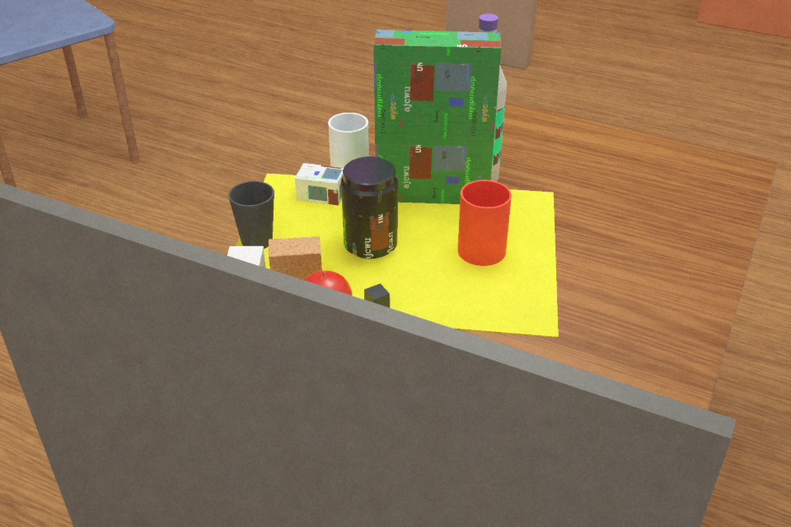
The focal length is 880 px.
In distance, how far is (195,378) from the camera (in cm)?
88.3

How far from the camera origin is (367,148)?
5.194 ft

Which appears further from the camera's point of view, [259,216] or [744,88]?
[744,88]

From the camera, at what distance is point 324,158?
2.802m

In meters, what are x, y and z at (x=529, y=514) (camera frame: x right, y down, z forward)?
(0.116, 0.218, 0.768)

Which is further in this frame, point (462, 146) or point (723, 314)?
point (462, 146)

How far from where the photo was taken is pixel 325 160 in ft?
9.167

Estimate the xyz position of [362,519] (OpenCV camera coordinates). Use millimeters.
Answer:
(-33, 258, 892)

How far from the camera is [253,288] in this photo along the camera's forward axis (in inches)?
30.01

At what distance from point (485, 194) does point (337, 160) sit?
312 millimetres

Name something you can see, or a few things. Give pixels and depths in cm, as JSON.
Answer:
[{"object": "box", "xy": [436, 109], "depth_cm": 142.3}, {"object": "cube", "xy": [377, 295], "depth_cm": 129.9}]

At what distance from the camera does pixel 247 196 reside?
142.9 centimetres

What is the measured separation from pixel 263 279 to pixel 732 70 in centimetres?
297.5

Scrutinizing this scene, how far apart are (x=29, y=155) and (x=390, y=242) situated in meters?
1.855

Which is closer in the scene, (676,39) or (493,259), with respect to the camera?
(493,259)

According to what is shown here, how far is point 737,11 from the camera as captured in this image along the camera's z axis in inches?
139.65

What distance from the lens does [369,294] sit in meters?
1.300

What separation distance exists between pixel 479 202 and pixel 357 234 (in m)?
0.203
